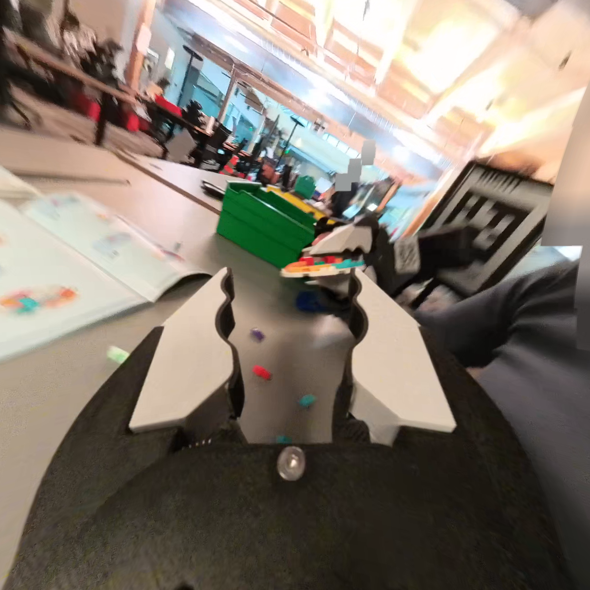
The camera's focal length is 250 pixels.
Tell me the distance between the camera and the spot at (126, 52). It's roughly 4.91 metres from the lens.
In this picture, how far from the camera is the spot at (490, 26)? It's roughly 3.02 metres from the lens.
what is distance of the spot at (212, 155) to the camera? Maybe 4.27 metres.
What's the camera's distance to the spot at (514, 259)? About 0.57 metres from the camera.
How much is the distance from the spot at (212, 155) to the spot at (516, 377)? roughly 5.02 metres
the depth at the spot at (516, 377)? Roughly 0.24 metres from the viewpoint.
